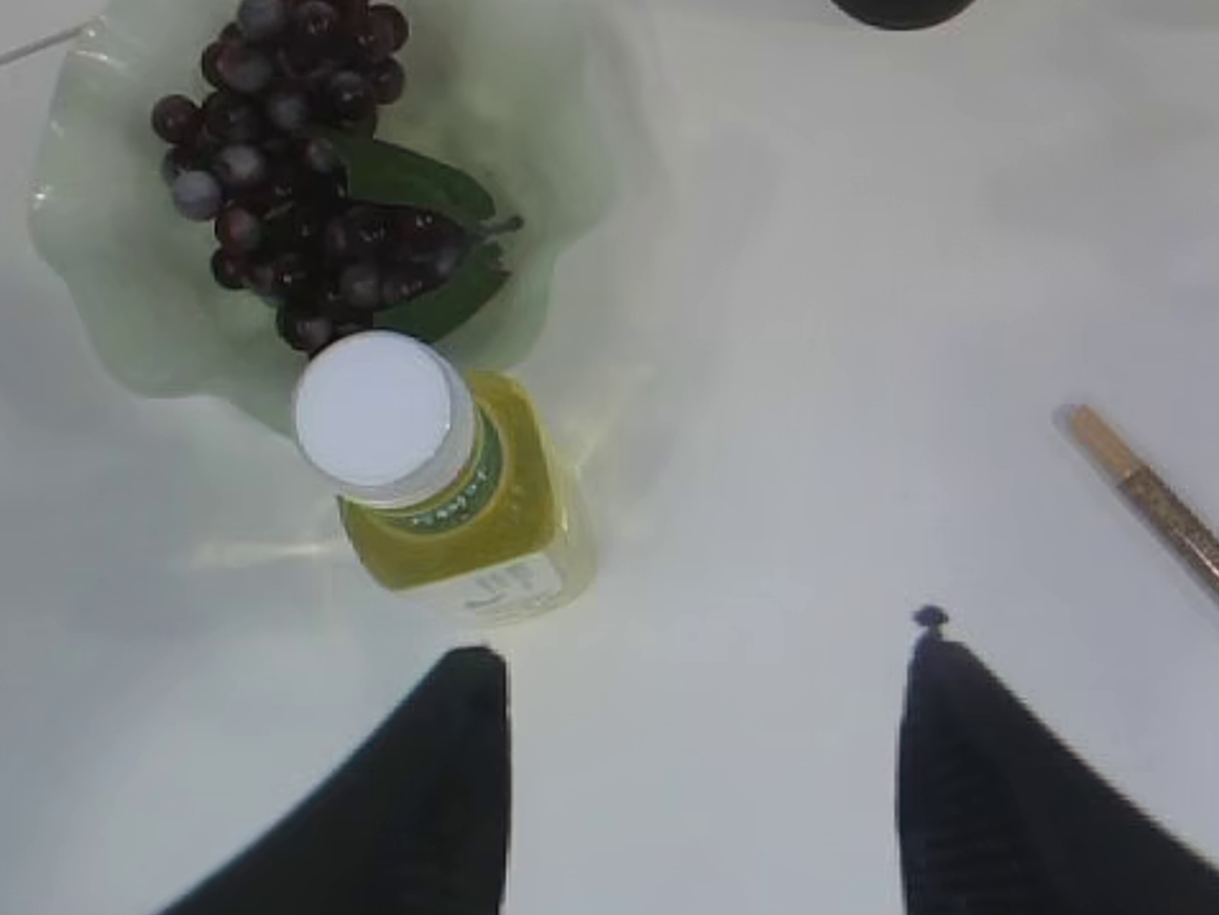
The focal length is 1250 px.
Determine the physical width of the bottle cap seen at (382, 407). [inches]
Approximately 1.7 in.
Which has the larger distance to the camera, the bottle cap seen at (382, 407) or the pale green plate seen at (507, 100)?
The pale green plate.
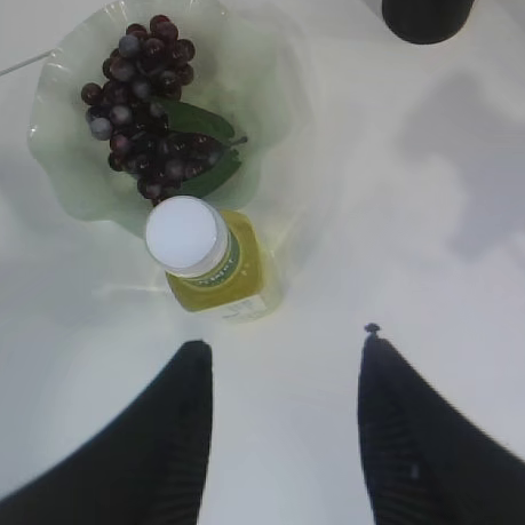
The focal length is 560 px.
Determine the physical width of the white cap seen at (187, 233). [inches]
Approximately 1.7 in.
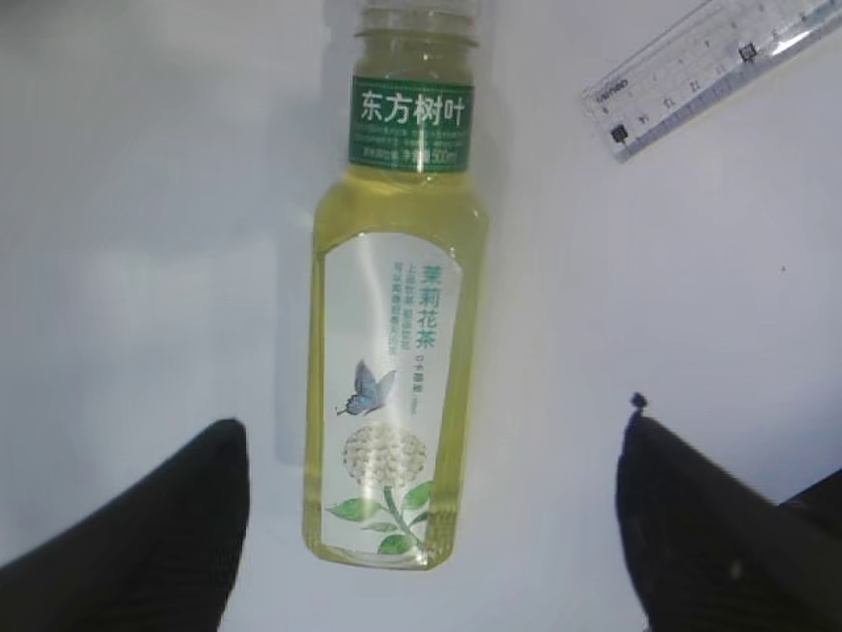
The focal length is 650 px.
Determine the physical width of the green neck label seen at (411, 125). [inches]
Approximately 1.0 in.
